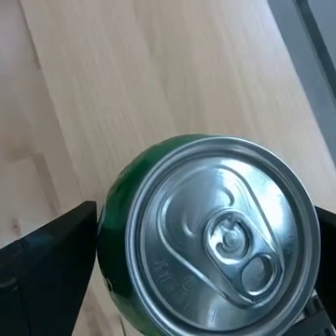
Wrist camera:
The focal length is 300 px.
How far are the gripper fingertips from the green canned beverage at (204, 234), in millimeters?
33
